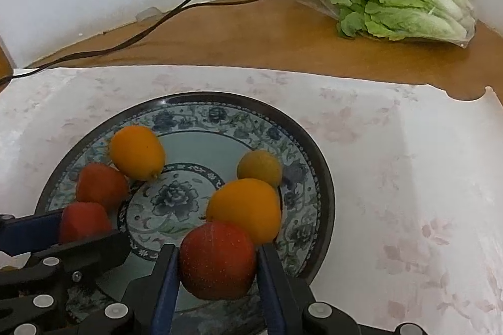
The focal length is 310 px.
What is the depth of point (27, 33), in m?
0.37
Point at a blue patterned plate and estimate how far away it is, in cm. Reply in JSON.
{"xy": [204, 130], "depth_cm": 21.0}
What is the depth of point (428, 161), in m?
0.17
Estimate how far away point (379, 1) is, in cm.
26.6
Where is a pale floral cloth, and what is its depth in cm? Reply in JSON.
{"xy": [439, 243], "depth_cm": 13.2}
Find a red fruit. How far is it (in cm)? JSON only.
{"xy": [218, 253], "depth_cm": 10.7}
